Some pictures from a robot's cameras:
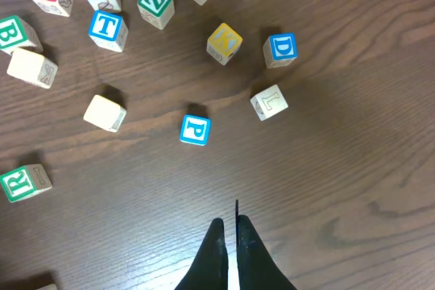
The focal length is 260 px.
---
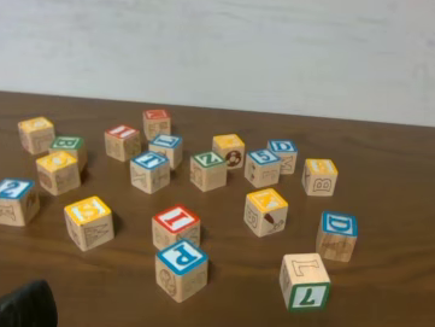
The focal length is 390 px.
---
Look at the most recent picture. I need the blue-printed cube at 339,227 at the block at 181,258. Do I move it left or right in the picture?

Left

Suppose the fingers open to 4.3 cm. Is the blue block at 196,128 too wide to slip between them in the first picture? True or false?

False

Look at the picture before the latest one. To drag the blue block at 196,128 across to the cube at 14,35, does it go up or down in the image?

Up

